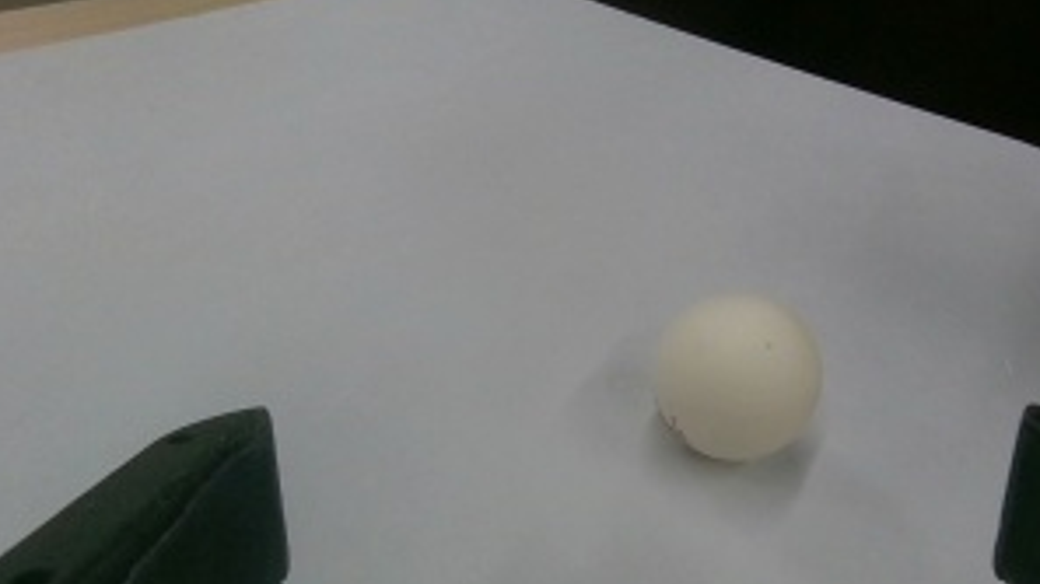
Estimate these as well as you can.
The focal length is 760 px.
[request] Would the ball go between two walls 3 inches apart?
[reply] yes
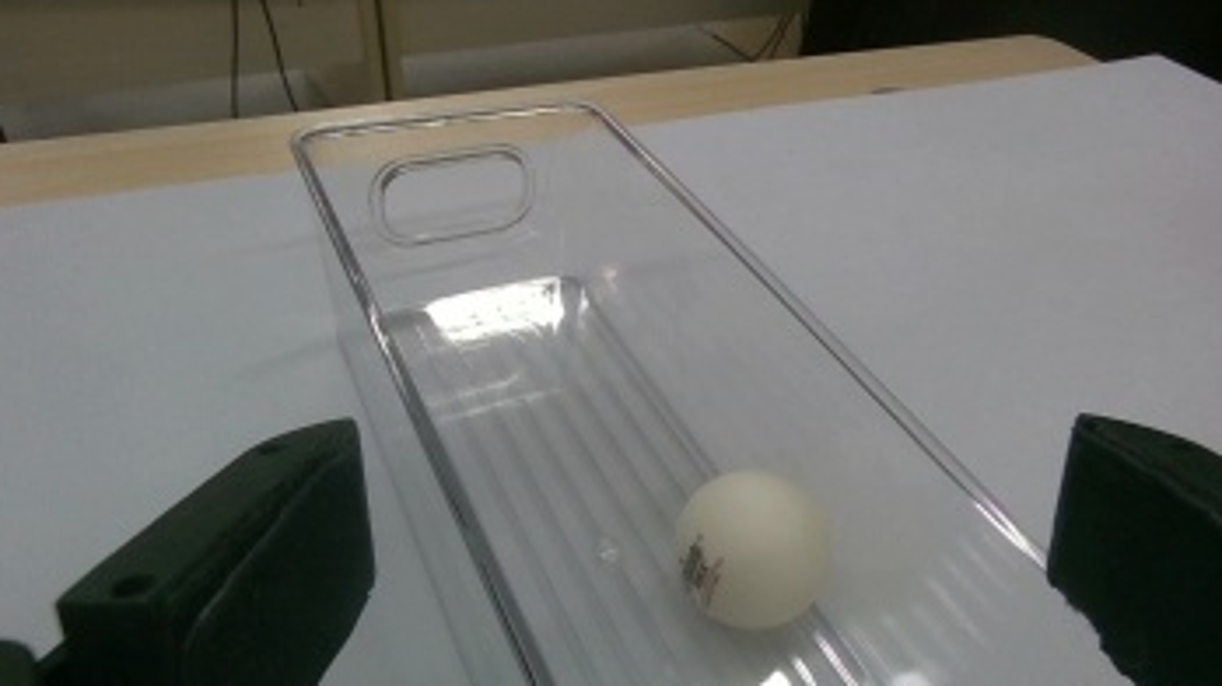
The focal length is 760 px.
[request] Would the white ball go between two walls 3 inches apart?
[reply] yes
